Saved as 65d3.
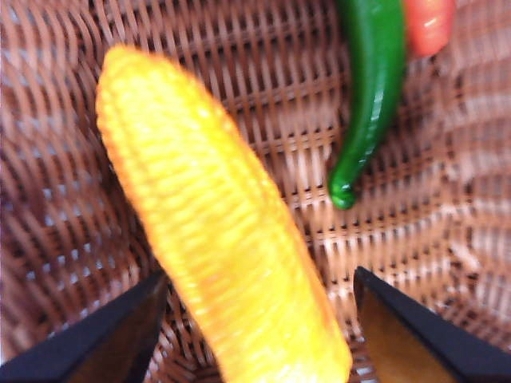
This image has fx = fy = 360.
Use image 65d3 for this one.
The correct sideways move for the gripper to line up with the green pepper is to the right.
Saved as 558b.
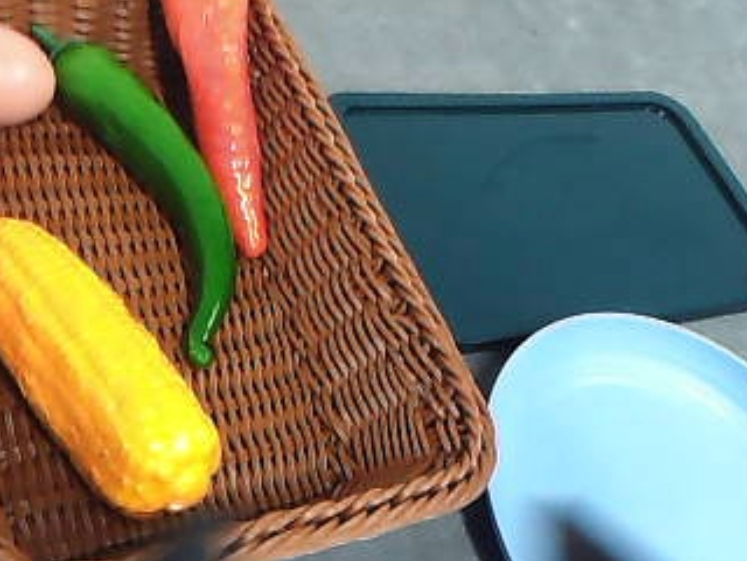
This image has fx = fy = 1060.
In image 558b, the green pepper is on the left.
